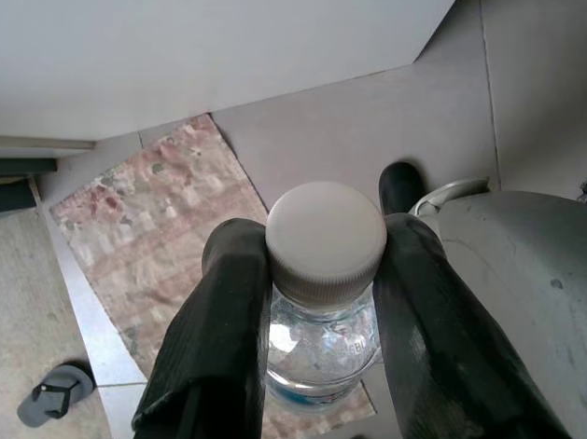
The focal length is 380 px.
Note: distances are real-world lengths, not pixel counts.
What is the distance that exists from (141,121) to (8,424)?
2.888 feet

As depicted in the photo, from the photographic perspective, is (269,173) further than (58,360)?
No

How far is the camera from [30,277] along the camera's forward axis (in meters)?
0.868

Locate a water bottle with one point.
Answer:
(322, 342)

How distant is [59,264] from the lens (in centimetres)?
77.8

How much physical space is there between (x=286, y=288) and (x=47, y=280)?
0.970 m

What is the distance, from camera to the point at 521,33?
0.557 metres

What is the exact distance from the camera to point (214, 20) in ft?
0.891

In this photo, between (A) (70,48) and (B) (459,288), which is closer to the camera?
(B) (459,288)

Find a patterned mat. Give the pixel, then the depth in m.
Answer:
[146,230], 0.731 m

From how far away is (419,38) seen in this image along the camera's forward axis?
44.7cm

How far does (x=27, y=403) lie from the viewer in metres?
0.899

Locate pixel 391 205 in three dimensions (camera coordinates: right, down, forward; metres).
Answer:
(0.156, -0.022, 0.604)

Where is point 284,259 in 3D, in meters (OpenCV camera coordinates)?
(-0.002, 0.009, 0.082)

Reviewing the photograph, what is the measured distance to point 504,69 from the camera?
57.1cm

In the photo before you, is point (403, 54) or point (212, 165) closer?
point (403, 54)

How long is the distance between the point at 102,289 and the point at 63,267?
94 millimetres

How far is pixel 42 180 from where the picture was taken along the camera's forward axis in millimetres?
748
